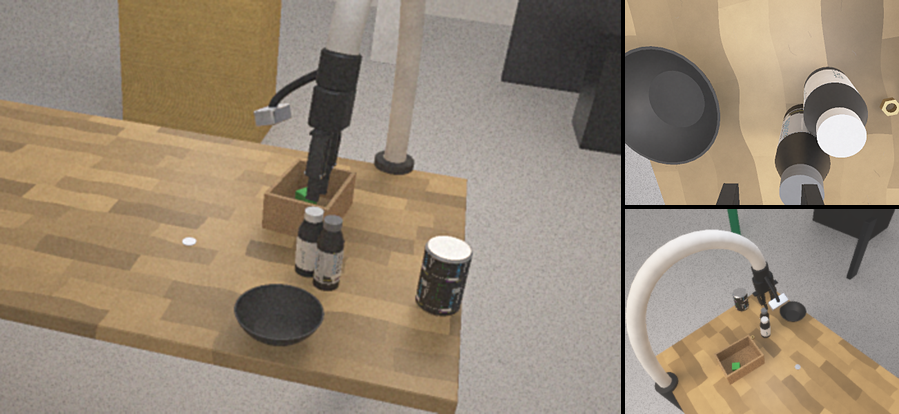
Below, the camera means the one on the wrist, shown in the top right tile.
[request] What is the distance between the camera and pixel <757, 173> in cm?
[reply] 31.1
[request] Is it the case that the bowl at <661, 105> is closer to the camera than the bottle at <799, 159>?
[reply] no
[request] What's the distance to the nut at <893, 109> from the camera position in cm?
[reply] 25.4
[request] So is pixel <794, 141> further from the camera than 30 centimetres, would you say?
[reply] no
